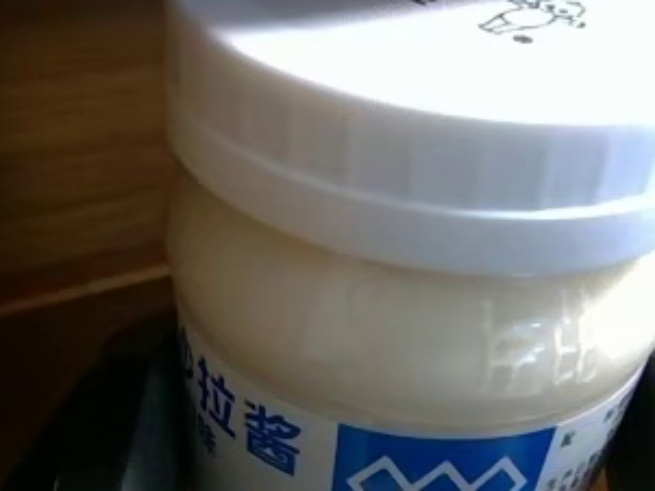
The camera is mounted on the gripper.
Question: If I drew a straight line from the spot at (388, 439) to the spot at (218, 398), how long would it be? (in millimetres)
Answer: 17 mm.

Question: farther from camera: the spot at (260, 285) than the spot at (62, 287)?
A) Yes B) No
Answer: B) No

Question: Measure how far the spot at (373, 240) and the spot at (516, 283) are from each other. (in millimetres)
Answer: 12 mm.

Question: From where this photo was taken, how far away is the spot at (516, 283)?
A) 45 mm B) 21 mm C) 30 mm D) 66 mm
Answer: D) 66 mm

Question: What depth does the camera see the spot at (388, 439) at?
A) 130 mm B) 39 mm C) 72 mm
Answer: C) 72 mm

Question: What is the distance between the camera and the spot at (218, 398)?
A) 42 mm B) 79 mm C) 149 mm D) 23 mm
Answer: B) 79 mm

